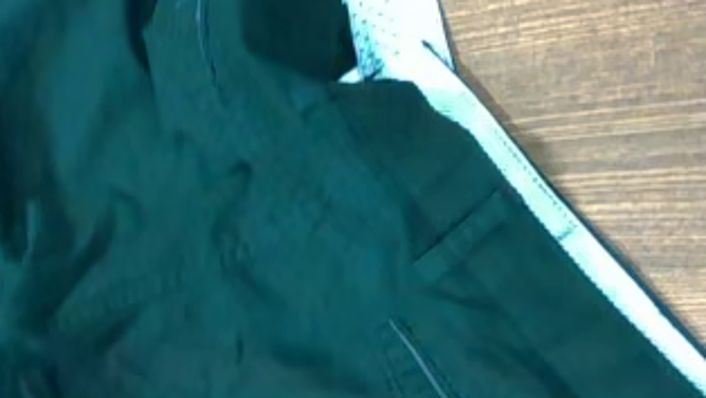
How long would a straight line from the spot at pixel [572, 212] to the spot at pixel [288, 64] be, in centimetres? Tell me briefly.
Around 15.1 cm.

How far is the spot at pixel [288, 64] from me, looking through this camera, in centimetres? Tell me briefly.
Depth: 35.8 cm.

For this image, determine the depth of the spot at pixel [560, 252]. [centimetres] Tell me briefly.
30.6 cm, roughly.

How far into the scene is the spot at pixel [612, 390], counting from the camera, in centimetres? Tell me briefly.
Approximately 29.1 cm.

